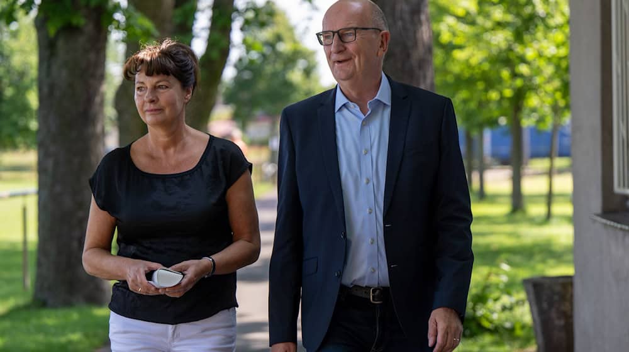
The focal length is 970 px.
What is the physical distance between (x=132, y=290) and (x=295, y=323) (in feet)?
2.05

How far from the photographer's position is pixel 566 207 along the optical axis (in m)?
32.9

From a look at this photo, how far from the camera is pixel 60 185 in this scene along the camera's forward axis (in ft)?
38.7

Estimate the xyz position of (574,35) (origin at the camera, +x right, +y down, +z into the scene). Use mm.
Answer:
(1840, -995, 6832)

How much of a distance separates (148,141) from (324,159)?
2.43 feet

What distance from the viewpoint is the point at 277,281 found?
362cm

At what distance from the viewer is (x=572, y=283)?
293 inches

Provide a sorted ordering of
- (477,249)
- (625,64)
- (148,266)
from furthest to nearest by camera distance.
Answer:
(477,249) > (625,64) > (148,266)

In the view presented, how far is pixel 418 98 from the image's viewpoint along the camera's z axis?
3676 millimetres

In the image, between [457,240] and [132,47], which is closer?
[457,240]

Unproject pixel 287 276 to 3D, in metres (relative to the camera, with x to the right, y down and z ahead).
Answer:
(-0.10, 0.38, 3.63)

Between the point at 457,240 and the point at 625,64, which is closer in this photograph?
the point at 457,240

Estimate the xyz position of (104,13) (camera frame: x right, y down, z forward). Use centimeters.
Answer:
(-240, -185, 1100)

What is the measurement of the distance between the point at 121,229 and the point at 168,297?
12.7 inches

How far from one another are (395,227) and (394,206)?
3.0 inches

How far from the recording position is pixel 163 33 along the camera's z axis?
457 inches

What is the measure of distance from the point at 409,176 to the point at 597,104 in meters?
3.17

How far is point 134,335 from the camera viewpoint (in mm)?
3576

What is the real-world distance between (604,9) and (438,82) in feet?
73.7

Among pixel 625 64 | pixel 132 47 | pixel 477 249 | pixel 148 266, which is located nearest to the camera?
pixel 148 266

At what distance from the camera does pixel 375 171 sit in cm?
354

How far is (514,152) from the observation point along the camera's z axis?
91.4 ft

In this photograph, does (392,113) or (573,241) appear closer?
(392,113)
